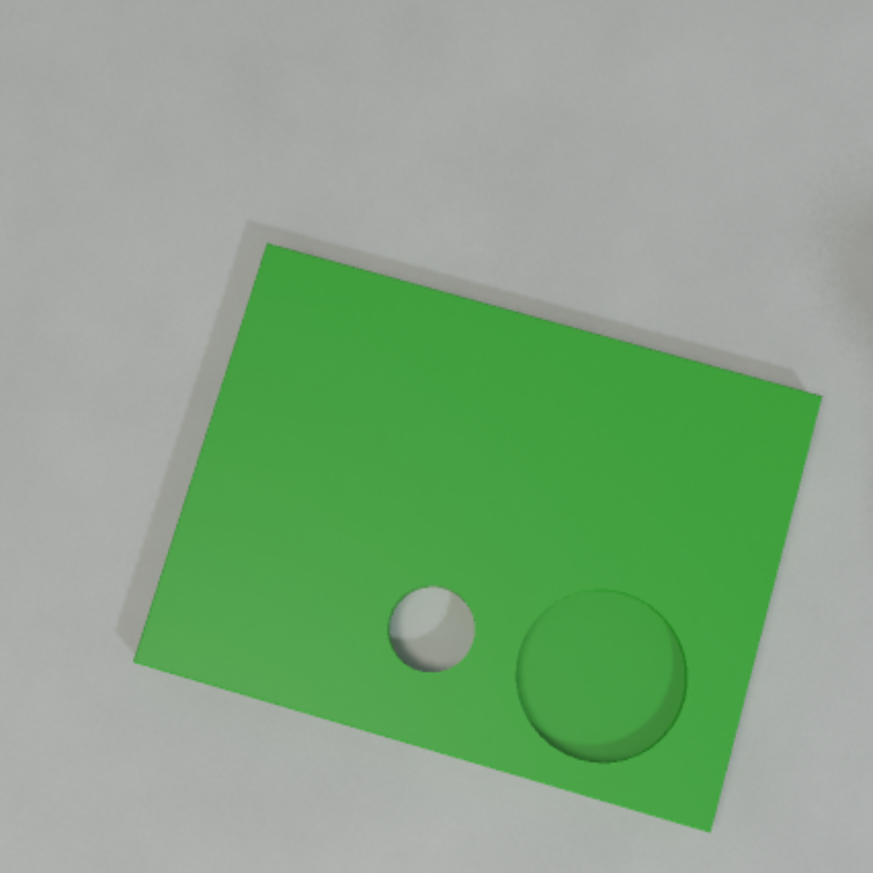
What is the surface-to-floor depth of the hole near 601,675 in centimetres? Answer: 0.4 centimetres
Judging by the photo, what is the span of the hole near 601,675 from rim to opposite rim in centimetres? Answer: 3.8 centimetres
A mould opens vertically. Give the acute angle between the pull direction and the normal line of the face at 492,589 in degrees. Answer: 0 degrees
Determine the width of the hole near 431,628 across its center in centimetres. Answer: 1.9 centimetres
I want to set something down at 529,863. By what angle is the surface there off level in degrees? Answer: 0 degrees
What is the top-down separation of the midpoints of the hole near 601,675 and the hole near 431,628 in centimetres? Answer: 3.9 centimetres
